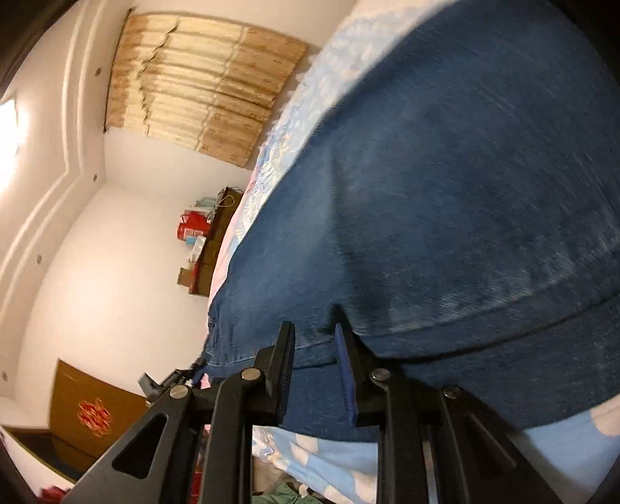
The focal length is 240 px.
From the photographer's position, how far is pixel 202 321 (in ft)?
7.60

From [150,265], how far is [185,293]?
0.56m

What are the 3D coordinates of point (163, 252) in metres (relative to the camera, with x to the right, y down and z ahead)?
(-1.781, -0.174, 2.457)

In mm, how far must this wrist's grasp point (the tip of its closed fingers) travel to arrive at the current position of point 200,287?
2524

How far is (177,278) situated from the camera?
2.39m

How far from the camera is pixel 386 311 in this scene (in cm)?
10.7

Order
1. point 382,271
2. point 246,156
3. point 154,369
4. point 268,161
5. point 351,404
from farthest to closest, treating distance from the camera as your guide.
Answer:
point 246,156, point 154,369, point 268,161, point 382,271, point 351,404

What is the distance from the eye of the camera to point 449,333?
0.08 m

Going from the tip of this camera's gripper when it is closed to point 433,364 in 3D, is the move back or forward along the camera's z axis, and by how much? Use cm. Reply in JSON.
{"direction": "back", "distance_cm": 4.9}

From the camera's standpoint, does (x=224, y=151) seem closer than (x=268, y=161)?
No

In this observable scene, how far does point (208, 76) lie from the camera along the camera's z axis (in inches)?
61.17

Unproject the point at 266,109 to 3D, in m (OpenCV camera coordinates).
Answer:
(-0.442, -1.529, 1.913)

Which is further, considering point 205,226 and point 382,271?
point 205,226

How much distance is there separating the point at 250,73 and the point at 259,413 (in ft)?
8.01

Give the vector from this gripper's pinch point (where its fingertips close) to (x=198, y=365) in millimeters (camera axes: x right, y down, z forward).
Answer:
(-257, 187, 334)

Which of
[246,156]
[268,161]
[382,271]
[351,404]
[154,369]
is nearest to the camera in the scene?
[351,404]

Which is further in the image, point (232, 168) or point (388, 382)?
point (232, 168)

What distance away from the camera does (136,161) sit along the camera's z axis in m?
2.27

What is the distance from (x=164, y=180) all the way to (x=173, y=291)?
1518mm

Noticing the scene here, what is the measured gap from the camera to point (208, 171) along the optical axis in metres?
2.53

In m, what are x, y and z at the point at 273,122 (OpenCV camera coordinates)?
(-0.392, -1.486, 2.098)

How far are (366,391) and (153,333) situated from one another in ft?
8.52

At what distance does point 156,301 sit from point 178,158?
1701mm

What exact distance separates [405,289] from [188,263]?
277.0cm

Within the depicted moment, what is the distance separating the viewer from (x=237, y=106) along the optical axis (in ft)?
6.09

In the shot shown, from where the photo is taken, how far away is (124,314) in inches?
74.73

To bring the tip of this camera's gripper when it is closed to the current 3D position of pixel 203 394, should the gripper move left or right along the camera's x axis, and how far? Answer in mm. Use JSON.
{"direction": "left", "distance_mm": 40}
